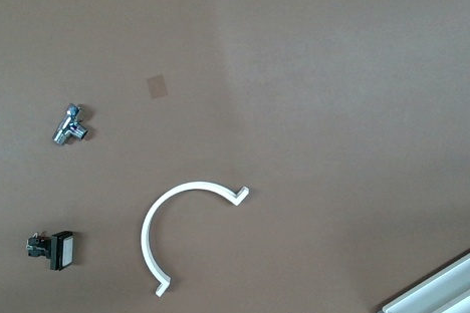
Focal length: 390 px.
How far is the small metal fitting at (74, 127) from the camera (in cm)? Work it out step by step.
Actual size ≈ 3.7 cm
Endpoints: (61, 121), (86, 134)
Apparent size = √((86 − 61)² + (134 − 121)²) = 28 px
Depth = focal length × actual size ÷ apparent size = 390 × 3.7 ÷ 28 = 51.5 cm
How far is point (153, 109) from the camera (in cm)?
54.9
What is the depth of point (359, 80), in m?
0.542
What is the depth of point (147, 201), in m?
0.562
